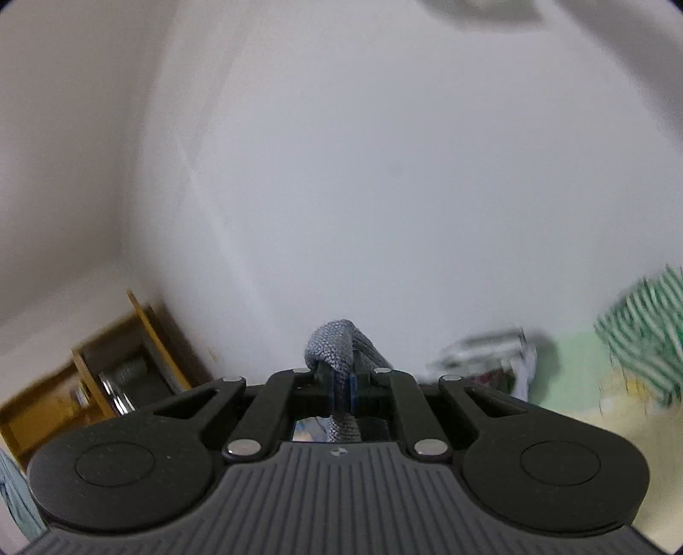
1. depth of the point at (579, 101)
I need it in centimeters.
37.0 centimeters
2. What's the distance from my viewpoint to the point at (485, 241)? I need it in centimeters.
61.5 centimeters
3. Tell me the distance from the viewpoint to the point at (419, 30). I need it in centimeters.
47.4 centimeters
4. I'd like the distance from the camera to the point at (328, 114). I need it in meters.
0.697 meters
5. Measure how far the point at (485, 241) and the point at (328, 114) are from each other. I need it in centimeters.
47.2 centimeters
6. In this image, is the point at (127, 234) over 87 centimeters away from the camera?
Yes
